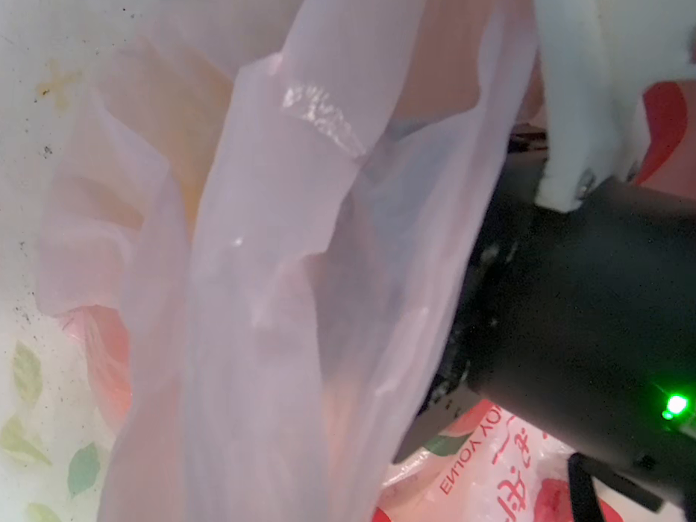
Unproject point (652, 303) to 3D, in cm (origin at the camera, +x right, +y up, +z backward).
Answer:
(5.8, -0.9, -11.5)

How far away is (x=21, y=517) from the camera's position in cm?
21.8

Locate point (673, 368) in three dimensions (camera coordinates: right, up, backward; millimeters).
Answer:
(60, -20, -110)

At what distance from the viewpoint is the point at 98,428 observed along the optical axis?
0.739 feet

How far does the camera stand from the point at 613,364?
0.375ft

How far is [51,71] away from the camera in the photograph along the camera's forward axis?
234 mm

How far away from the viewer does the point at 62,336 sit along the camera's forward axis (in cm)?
22.6

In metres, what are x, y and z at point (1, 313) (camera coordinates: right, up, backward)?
(-0.177, -0.024, -0.224)

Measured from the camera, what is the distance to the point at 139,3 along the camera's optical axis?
0.24 meters

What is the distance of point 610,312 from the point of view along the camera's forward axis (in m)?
0.12

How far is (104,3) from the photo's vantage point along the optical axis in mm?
238

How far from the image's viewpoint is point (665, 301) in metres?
0.11
